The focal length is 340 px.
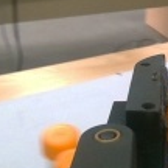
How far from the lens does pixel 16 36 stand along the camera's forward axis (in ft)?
5.451

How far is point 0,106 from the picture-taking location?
43.9cm

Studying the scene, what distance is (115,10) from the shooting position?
1.706 metres

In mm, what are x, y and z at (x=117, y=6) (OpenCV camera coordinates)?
(172, -387, 1701)

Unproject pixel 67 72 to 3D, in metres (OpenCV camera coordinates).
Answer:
(-0.022, -0.018, 0.546)

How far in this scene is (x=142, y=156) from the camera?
0.258 feet

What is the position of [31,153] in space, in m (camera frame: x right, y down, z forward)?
(-0.050, 0.070, 0.365)

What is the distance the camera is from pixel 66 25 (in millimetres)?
2501

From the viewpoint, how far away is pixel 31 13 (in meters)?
1.601

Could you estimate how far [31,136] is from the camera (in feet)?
1.271

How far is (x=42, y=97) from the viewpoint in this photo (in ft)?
1.484

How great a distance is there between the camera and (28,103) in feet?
1.451

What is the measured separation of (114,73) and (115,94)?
3.52 inches
